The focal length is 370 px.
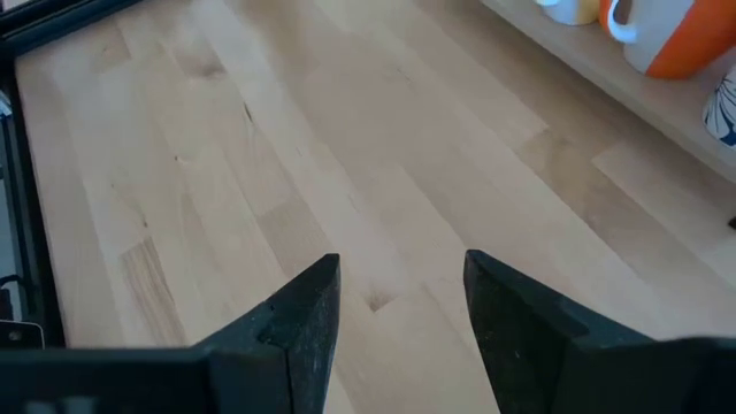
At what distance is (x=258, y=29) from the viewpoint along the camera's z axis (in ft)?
1.525

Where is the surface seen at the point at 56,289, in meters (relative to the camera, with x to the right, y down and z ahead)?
(-0.284, 0.075, 0.339)

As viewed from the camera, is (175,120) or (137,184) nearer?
(137,184)

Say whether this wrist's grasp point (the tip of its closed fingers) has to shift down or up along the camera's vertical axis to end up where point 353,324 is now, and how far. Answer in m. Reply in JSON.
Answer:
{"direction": "down", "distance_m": 0.074}

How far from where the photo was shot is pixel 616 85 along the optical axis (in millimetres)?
313

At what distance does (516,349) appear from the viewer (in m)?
0.076

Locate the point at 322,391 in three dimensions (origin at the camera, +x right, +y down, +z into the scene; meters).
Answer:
(-0.010, 0.042, 0.084)

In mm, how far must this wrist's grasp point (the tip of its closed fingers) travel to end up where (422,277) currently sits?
201

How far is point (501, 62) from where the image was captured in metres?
0.397

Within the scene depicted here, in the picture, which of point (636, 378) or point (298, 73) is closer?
point (636, 378)

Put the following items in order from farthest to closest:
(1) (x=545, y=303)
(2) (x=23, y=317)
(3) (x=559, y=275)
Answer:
(2) (x=23, y=317) → (3) (x=559, y=275) → (1) (x=545, y=303)

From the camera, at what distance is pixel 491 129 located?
36.0 cm

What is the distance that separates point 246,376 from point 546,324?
5.1 centimetres

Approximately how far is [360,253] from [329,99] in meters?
0.179

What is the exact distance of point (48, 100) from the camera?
17.79 inches

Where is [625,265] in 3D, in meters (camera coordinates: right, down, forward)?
(0.202, 0.045, 0.290)

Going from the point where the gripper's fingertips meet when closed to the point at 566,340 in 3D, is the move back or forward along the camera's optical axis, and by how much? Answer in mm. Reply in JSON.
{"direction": "back", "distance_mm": 49}

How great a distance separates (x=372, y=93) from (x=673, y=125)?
265 millimetres

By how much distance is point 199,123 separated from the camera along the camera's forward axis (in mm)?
406

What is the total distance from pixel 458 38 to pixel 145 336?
0.428m

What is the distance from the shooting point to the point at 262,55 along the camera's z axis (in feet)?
1.453

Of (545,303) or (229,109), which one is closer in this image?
(545,303)

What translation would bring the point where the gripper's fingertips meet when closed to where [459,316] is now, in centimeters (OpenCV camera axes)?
(6.0, 6.6, 17.8)

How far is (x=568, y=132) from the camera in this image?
1.146ft

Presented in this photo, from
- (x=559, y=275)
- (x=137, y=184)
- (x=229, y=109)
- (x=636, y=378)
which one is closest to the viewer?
(x=636, y=378)

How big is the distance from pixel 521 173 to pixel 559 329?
0.298 metres

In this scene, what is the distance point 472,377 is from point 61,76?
58.1 centimetres
